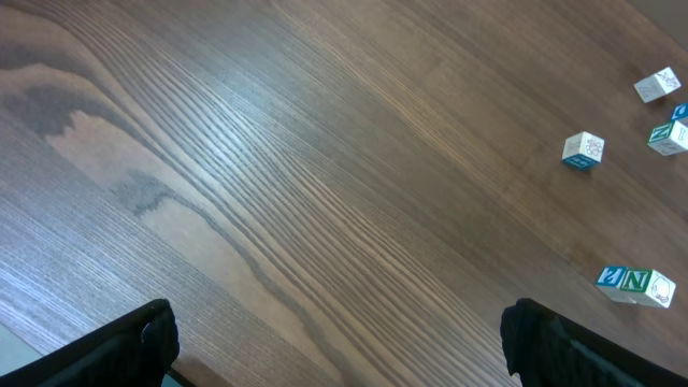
Input: Which of the two, the point at column 186, row 54 or the point at column 653, row 146, is further from the camera?
Output: point at column 653, row 146
Input: I'd like the distance from the camera to the point at column 569, row 80. In centimetres, please. Digits only.
Output: 47
Input: How far is the point at column 73, row 248 from me, looking through this camera? In centimetres, please. Digits only.
Output: 34
Input: What distance separates the point at column 430, row 197 from the camera? In centimetres, please. Digits only.
Output: 40
Input: How far does the point at column 55, row 219 lie from the point of view of this shot? In centimetres, please. Digits only.
Output: 34
Input: At what distance from the camera does the point at column 347, row 97 appear? In centimetres, please. Digits only.
Output: 41
